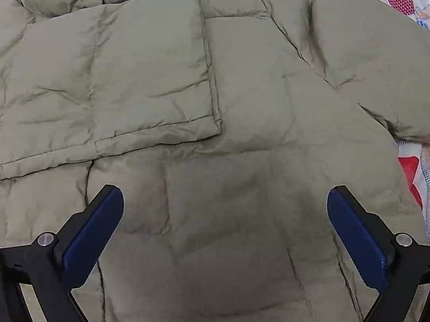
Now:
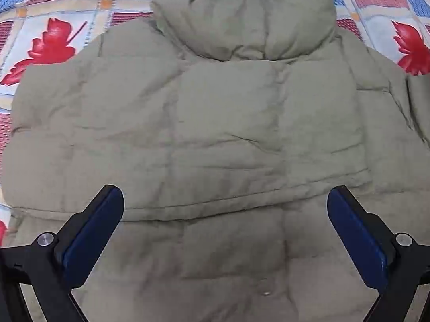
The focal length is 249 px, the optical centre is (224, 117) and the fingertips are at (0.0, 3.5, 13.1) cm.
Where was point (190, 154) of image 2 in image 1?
[12, 112]
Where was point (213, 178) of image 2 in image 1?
[24, 134]
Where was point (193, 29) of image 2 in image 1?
out of view
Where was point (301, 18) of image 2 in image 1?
out of view
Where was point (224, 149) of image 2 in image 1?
[36, 103]
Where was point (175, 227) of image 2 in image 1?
[5, 187]
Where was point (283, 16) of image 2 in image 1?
out of view
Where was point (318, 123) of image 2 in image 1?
[139, 62]
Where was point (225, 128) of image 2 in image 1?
[38, 81]
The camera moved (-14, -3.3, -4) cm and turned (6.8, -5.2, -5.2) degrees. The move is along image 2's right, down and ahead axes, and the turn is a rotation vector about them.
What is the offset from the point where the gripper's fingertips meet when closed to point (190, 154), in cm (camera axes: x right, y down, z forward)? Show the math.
In image 1: (12, 112)
Lens distortion: too large to triangulate
Depth ≈ 20.5 cm
Right of the camera = (x − centre x) × depth / focal length = (190 − 224) × 20.5 / 249 = -2.8 cm
Down from the camera = (y − centre y) × depth / focal length = (154 − 117) × 20.5 / 249 = 3.0 cm
From the fingertips = (right, down, depth) − fingertips = (-2.8, 3.0, 20.5) − (0.0, 3.5, 13.1) = (-2.8, -0.5, 7.4) cm
Between the fingers? no
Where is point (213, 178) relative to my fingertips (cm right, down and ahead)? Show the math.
In image 1: (24, 134)
Lens distortion: too large to triangulate
Depth ≈ 19.8 cm
Right of the camera ≈ -0.9 cm
Down from the camera ≈ 5.0 cm
From the fingertips = (right, down, depth) − fingertips = (-0.9, 5.0, 19.8) − (0.0, 3.5, 13.1) = (-0.9, 1.5, 6.7) cm
Between the fingers? no
